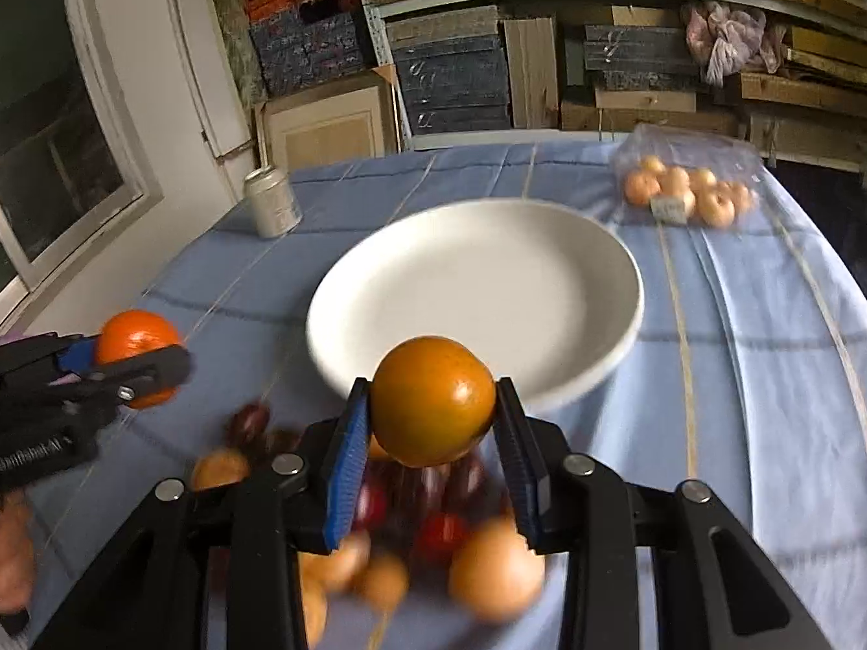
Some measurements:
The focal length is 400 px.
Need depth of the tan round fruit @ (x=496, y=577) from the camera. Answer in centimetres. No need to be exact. 14cm.
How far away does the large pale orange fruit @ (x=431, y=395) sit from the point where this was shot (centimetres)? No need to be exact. 10cm.
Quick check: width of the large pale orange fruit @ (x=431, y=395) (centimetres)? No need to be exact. 4cm.
